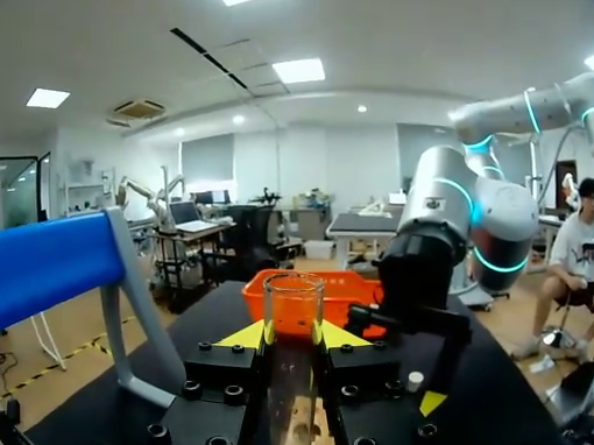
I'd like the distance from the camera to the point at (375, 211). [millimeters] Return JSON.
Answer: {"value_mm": 2777}
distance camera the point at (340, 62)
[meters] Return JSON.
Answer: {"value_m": 2.548}
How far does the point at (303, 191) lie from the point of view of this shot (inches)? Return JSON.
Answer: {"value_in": 206.1}
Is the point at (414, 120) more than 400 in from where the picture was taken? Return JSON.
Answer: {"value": false}
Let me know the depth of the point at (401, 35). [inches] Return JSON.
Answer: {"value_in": 71.5}
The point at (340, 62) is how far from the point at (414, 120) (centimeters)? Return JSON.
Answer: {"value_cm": 265.7}
